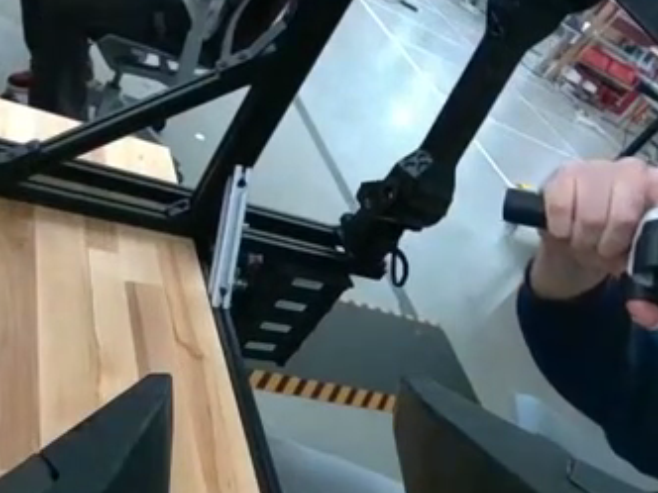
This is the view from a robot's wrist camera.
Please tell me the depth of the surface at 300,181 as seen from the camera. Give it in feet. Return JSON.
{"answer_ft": 10}

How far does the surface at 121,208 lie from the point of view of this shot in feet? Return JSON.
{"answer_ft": 2}

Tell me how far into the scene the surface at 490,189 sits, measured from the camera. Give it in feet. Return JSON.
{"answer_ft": 15}

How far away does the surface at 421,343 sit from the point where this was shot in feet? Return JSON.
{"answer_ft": 8}

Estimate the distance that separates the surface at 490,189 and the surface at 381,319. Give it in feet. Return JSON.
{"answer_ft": 7}

